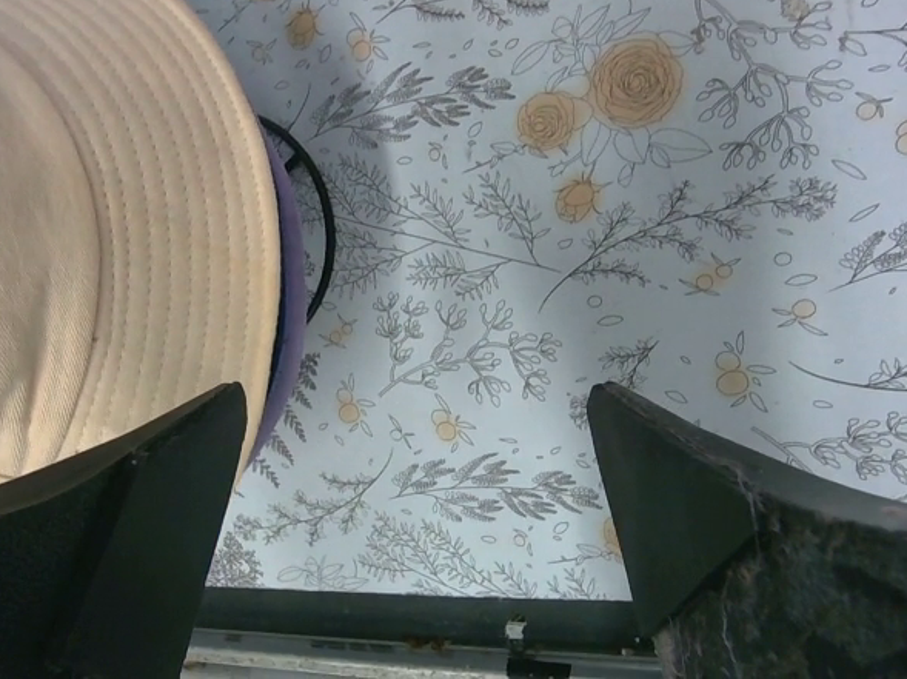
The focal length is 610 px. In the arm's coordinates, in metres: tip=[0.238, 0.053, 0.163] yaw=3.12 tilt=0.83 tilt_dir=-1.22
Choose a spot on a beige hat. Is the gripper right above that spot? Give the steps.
Beige hat: at (100, 244)
Going straight down, the gripper lands at: (539, 319)
Gap right in the image ≈ -0.115 m
Gap up in the image ≈ 0.038 m
Image right, in the arm's axes = (cos(yaw), sin(yaw)) = (cos(3.12), sin(3.12)) = (-1.000, 0.022)
Image up, in the arm's axes = (-sin(yaw), cos(yaw)) = (-0.022, -1.000)
Move = gap right × image right + gap up × image up = -0.115 × (-1.000, 0.022) + 0.038 × (-0.022, -1.000) = (0.114, -0.041) m
New position = tip + move = (0.238, 0.053) + (0.114, -0.041) = (0.352, 0.012) m
Distance to move = √(0.114² + (-0.041)²) = 0.121 m
Lined up (within 0.02 m)? 0.121 ≥ 0.02, so no
